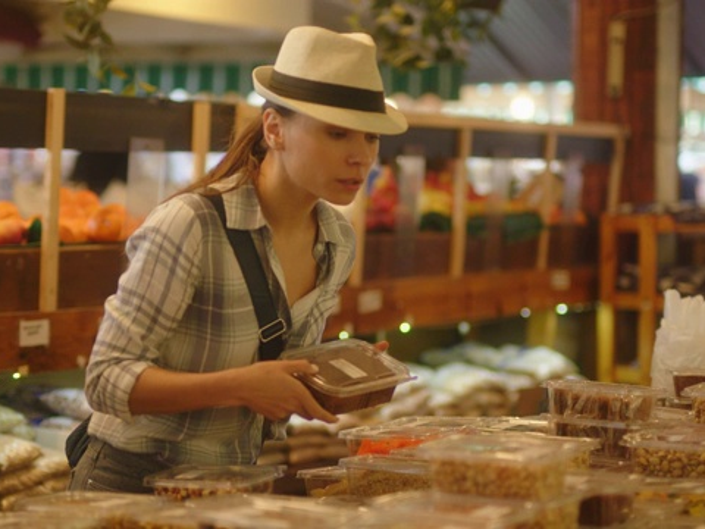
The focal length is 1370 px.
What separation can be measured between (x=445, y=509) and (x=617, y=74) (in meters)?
6.49

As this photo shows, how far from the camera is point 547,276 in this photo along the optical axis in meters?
7.22

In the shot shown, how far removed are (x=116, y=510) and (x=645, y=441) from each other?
103cm

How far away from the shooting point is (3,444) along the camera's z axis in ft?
13.5

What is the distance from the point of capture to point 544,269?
7.23m

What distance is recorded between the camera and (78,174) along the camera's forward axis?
486 cm

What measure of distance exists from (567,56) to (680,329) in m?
7.78

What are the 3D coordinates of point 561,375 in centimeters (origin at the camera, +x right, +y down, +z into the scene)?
(105, 56, 690)

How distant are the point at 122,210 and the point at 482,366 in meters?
2.72

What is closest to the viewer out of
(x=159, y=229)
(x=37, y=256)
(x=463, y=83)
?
(x=159, y=229)

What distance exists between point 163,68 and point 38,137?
6445 millimetres

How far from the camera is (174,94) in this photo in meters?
10.9

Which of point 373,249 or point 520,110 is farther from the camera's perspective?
point 520,110

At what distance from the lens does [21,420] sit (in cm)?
437

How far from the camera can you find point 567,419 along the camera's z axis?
2603 millimetres

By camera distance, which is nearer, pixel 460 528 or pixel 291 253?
pixel 460 528

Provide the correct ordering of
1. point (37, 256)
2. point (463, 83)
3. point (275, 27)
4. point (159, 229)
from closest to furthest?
point (159, 229) → point (37, 256) → point (275, 27) → point (463, 83)

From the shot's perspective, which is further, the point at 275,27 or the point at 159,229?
the point at 275,27

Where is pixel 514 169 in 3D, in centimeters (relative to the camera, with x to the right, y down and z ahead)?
(85, -50, 721)

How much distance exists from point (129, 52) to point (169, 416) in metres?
8.04

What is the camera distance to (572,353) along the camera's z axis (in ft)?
25.3

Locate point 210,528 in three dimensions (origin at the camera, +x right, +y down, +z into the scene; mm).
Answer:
(-187, 348, 1800)

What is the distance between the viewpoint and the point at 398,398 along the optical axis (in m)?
6.02
